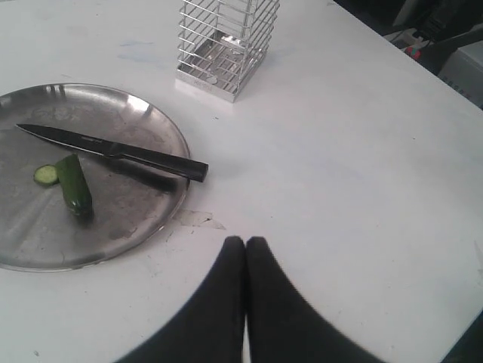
Distance, the green vegetable located at (78, 198) to the plate located at (136, 198) in inches? Tell me briefly. I'd say 2.4 inches.
Which has the larger depth value, the blade located at (99, 147) or the green vegetable located at (78, 198)? Tell me briefly. The more distant is the blade.
Range to the plate located at (136, 198) in inches? Tell me briefly. 16.1 inches or so.
How long is the green vegetable located at (78, 198) in inches? Tell me briefly. Somewhere around 2.6 inches.
